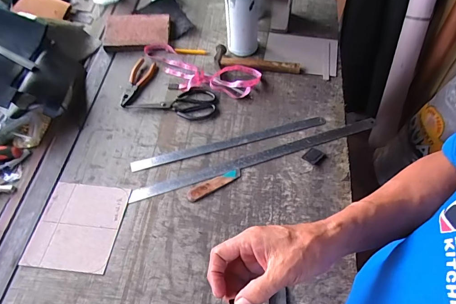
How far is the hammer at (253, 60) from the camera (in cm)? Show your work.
Opposite edges: (215, 51), (302, 73)
Actual span across the view ≈ 24.8 cm
Apparent span = √((302 − 215)² + (73 − 51)²) = 90 px
Focal length ≈ 320 px
Distance from the camera = focal length × actual span / apparent span = 320 × 24.8 / 90 = 88.2 cm
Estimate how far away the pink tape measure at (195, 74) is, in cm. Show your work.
Opposite edges: (144, 51), (260, 83)
Actual span across the view ≈ 32.3 cm
Apparent span = √((260 − 144)² + (83 − 51)²) = 120 px
Distance from the camera = focal length × actual span / apparent span = 320 × 32.3 / 120 = 86.1 cm
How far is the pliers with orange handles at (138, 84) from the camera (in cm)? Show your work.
Opposite edges: (151, 60), (120, 105)
Actual span across the view ≈ 14.3 cm
Apparent span = √((151 − 120)² + (105 − 60)²) = 55 px
Distance from the camera = focal length × actual span / apparent span = 320 × 14.3 / 55 = 83.2 cm
